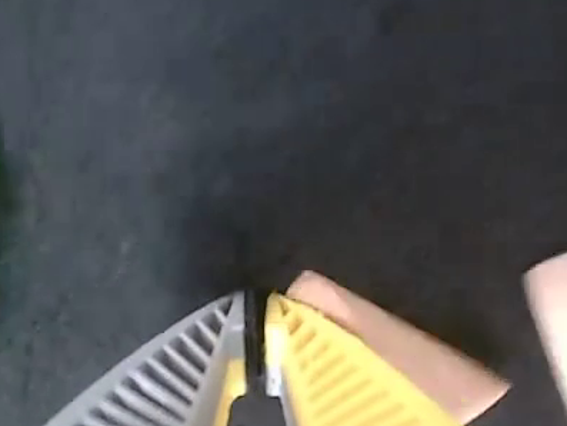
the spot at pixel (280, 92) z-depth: 0.107m
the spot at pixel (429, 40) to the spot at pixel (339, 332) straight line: 0.051m
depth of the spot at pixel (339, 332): 0.112m
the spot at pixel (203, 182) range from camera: 0.114m
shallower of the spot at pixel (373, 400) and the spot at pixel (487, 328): the spot at pixel (373, 400)
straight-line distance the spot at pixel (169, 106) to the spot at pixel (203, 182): 0.014m
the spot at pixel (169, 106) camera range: 0.108m
